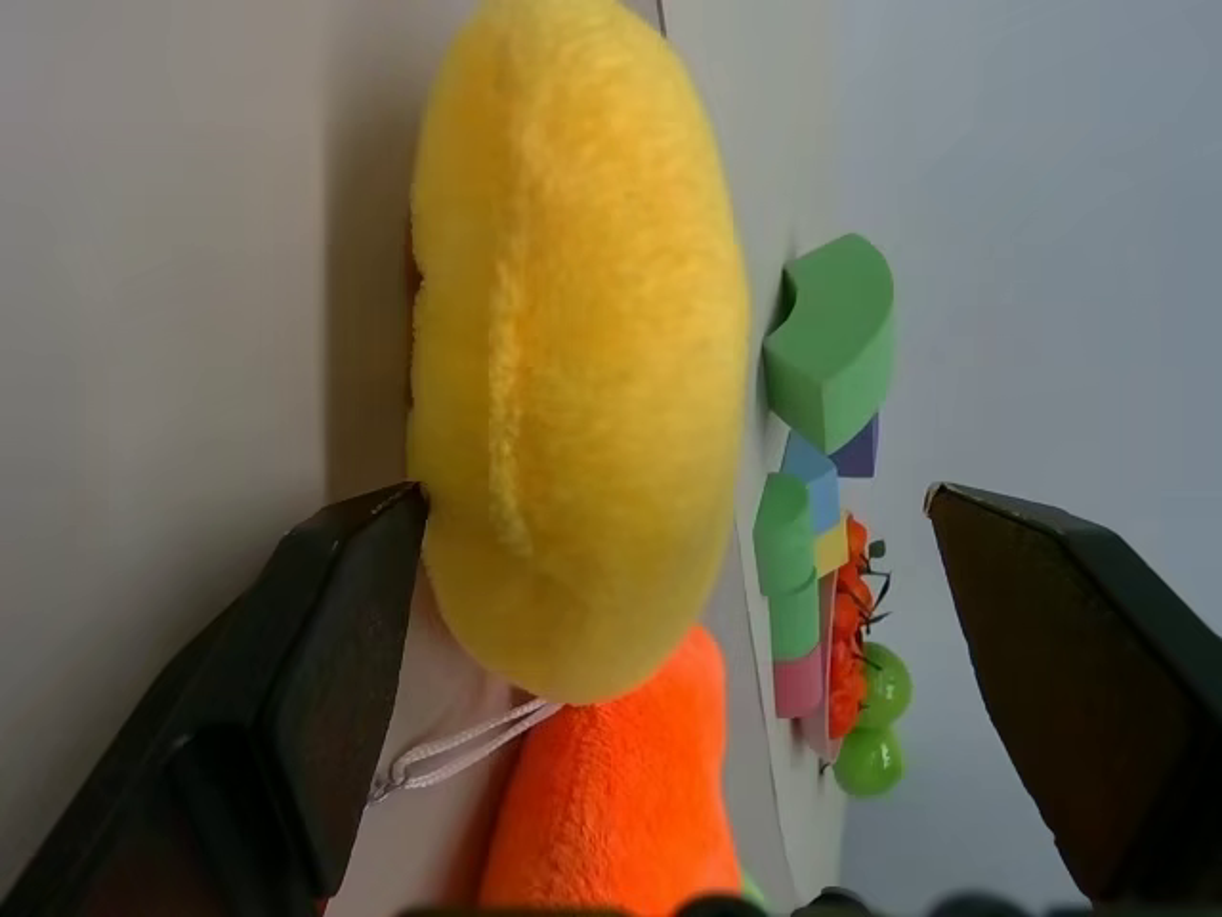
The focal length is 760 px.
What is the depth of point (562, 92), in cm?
8.3
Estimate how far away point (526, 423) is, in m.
0.089
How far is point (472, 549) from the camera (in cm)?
9.7
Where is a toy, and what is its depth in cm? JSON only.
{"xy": [579, 371], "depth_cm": 8.7}
